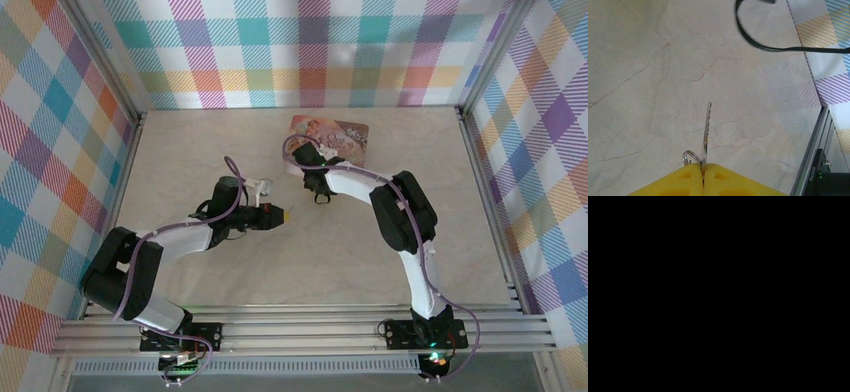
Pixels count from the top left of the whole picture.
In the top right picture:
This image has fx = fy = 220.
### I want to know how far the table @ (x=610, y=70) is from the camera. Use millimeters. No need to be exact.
162

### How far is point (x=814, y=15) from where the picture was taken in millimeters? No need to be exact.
639

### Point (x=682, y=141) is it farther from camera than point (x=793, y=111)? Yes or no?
no

